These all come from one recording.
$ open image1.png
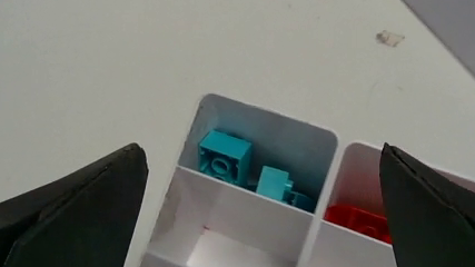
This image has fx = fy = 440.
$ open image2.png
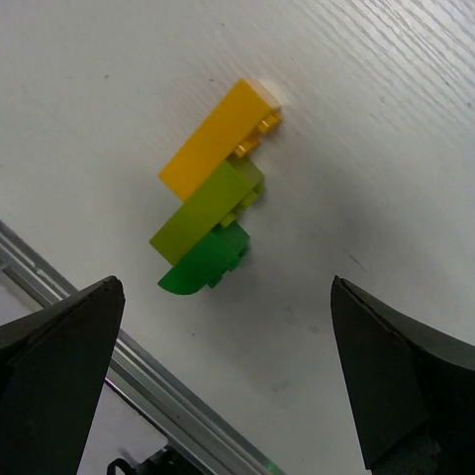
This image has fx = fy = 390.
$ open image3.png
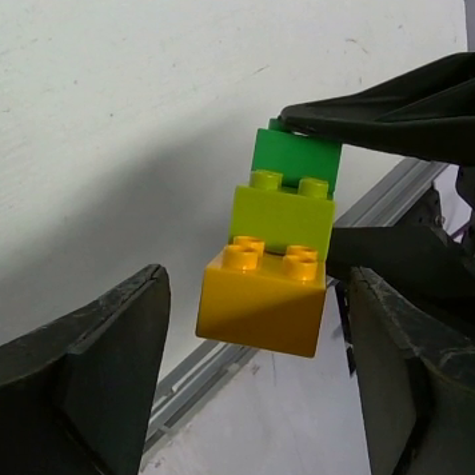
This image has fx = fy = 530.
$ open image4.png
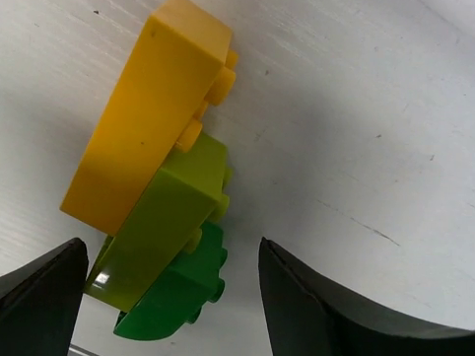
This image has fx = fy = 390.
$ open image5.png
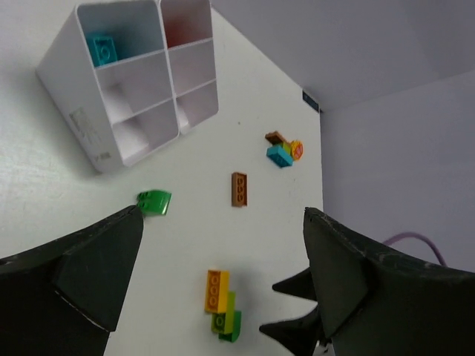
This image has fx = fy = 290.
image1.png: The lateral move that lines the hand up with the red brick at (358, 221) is 62 millimetres to the right.
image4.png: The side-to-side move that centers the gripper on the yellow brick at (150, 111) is 3 millimetres to the left.
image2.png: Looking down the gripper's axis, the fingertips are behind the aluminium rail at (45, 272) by 78 millimetres.
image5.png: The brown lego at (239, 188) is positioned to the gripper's right.
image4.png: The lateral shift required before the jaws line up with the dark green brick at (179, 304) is 3 millimetres to the right.
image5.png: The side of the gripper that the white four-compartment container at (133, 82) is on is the left.
